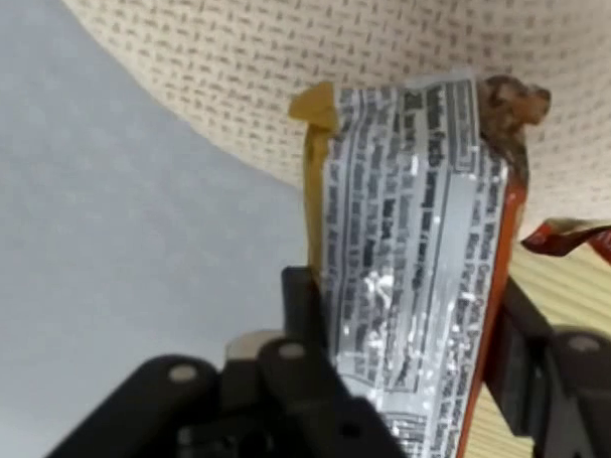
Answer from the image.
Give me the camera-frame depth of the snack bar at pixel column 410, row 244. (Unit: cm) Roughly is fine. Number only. 14
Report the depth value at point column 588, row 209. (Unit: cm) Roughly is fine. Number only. 20
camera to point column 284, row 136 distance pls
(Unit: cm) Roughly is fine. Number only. 20
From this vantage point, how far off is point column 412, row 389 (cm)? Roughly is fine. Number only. 15
